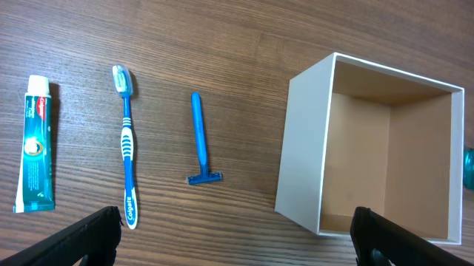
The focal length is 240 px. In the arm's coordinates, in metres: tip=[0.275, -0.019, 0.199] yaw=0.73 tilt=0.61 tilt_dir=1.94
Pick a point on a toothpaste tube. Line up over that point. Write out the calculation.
Toothpaste tube: at (36, 144)
Going straight down, the gripper lands at: (196, 178)
Error right in the image ~ -0.168 m
Error up in the image ~ 0.037 m
Image right, in the arm's axes = (cos(yaw), sin(yaw)) = (cos(0.73), sin(0.73)) = (0.745, 0.667)
Image up, in the arm's axes = (-sin(yaw), cos(yaw)) = (-0.667, 0.745)
Move = error right * image right + error up * image up = -0.168 * (0.745, 0.667) + 0.037 * (-0.667, 0.745) = (-0.150, -0.084) m
Target = tip + move = (0.275, -0.019) + (-0.150, -0.084) = (0.125, -0.103) m
Length of the move = sqrt((-0.150)**2 + (-0.084)**2) = 0.172 m
Lined up before the move (within 0.02 m)? 0.172 >= 0.02, so no
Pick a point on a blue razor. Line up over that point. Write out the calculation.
Blue razor: at (198, 140)
Going straight down, the gripper lands at: (196, 178)
Error right in the image ~ 0.000 m
Error up in the image ~ 0.046 m
Image right, in the arm's axes = (cos(yaw), sin(yaw)) = (cos(0.73), sin(0.73)) = (0.745, 0.667)
Image up, in the arm's axes = (-sin(yaw), cos(yaw)) = (-0.667, 0.745)
Move = error right * image right + error up * image up = 0.000 * (0.745, 0.667) + 0.046 * (-0.667, 0.745) = (-0.031, 0.034) m
Target = tip + move = (0.275, -0.019) + (-0.031, 0.034) = (0.244, 0.015) m
Length of the move = sqrt((-0.031)**2 + 0.034**2) = 0.046 m
Lined up before the move (within 0.02 m)? 0.046 >= 0.02, so no
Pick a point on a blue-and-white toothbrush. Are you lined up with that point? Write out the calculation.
Blue-and-white toothbrush: at (127, 144)
Going straight down, the gripper lands at: (196, 178)
Error right in the image ~ -0.080 m
Error up in the image ~ 0.039 m
Image right, in the arm's axes = (cos(yaw), sin(yaw)) = (cos(0.73), sin(0.73)) = (0.745, 0.667)
Image up, in the arm's axes = (-sin(yaw), cos(yaw)) = (-0.667, 0.745)
Move = error right * image right + error up * image up = -0.080 * (0.745, 0.667) + 0.039 * (-0.667, 0.745) = (-0.086, -0.024) m
Target = tip + move = (0.275, -0.019) + (-0.086, -0.024) = (0.189, -0.043) m
Length of the move = sqrt((-0.086)**2 + (-0.024)**2) = 0.089 m
Lined up (within 0.02 m)? 0.089 >= 0.02, so no
